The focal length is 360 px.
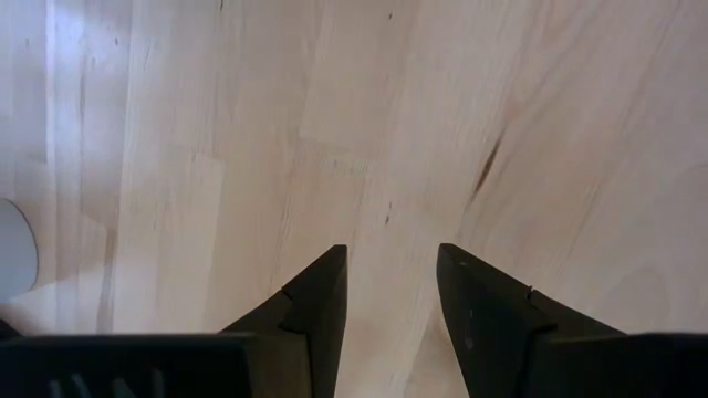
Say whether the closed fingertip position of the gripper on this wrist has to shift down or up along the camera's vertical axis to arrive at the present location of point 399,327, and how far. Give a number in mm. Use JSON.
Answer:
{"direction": "down", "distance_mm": 45}

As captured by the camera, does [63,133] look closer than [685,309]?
No

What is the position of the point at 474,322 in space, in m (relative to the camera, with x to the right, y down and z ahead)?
(0.026, 0.027, 0.080)

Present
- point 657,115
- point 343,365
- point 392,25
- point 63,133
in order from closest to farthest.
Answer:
point 657,115 → point 392,25 → point 343,365 → point 63,133

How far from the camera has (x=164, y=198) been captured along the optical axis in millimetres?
243

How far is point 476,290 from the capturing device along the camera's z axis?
7.8 cm

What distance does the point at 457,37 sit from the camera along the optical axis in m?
0.152

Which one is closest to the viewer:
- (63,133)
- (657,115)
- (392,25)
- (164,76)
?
(657,115)

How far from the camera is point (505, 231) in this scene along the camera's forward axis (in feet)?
0.511

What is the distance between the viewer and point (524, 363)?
0.199 feet

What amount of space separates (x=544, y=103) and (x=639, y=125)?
0.033m

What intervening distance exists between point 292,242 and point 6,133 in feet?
1.013

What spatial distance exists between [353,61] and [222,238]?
0.439 feet

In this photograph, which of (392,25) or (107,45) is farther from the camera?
(107,45)

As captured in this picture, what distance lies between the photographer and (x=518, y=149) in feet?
0.488

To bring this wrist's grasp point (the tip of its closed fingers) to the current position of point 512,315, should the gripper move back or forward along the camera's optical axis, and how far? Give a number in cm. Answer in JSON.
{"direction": "back", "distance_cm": 4.5}

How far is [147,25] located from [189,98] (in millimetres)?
57

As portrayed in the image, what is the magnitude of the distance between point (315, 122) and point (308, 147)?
0.55 inches

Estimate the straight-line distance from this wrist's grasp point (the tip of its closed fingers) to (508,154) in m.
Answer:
0.078

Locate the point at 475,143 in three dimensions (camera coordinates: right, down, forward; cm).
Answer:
(5.1, -2.6, 15.5)

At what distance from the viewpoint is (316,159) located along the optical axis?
18.9 centimetres

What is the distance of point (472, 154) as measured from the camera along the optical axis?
156 mm

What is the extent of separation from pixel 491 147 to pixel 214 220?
0.554ft

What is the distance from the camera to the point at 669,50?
124 mm

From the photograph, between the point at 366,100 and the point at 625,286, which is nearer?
the point at 625,286

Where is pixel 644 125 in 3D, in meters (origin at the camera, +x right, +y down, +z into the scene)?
(0.105, -0.028, 0.130)

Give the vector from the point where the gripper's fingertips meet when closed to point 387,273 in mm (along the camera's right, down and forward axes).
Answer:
(5, 17, 72)
